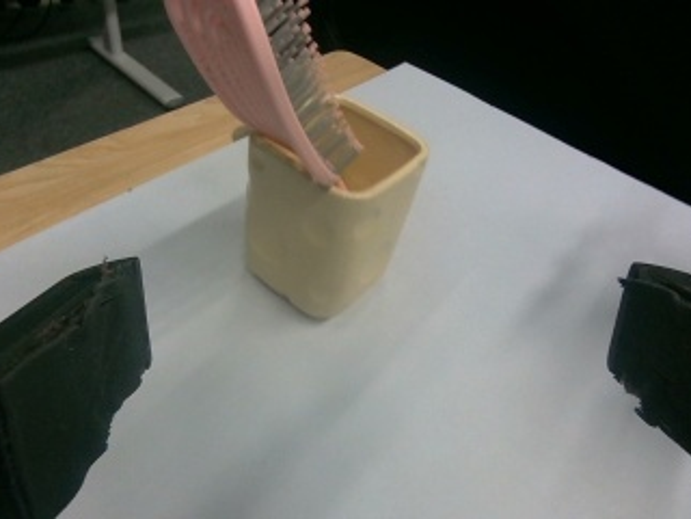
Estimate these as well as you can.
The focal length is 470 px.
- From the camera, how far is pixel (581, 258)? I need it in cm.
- The distance between the lens and pixel (581, 258) is 40.5 cm.
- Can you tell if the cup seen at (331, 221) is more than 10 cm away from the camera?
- Yes.
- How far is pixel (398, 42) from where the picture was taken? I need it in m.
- Pixel (398, 42) sits 1.222 m from the camera.
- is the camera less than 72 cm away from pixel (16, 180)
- Yes.
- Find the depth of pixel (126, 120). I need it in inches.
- From the viewpoint of this photo, pixel (126, 120) is 56.5 in away.
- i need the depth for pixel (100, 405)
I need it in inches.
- In this image, the depth of pixel (100, 405) is roughly 2.8 in.
